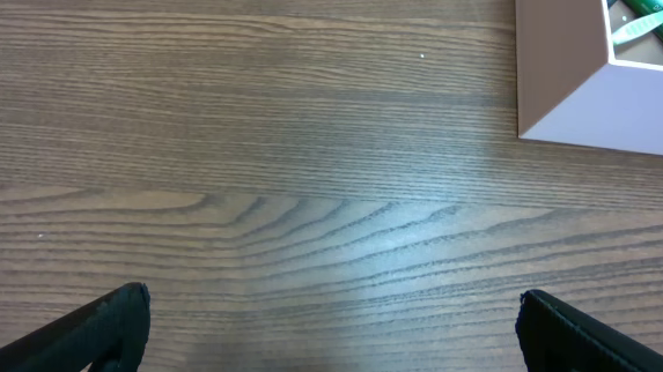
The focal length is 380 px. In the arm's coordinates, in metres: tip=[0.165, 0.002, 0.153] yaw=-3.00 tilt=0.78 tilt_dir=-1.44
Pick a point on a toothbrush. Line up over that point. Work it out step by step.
Toothbrush: at (650, 22)
Where the gripper would land: (332, 299)
Error right in the image: about 0.252 m
Error up in the image: about 0.213 m
Image right, in the arm's axes = (cos(yaw), sin(yaw)) = (cos(-3.00), sin(-3.00)) = (-0.990, -0.141)
Image up, in the arm's axes = (-sin(yaw), cos(yaw)) = (0.141, -0.990)
Move = error right * image right + error up * image up = 0.252 * (-0.990, -0.141) + 0.213 * (0.141, -0.990) = (-0.219, -0.246) m
Target = tip + move = (0.165, 0.002) + (-0.219, -0.246) = (-0.054, -0.244) m
Distance to move = sqrt((-0.219)^2 + (-0.246)^2) = 0.329 m
Lined up before the move (within 0.02 m)? 0.329 >= 0.02, so no
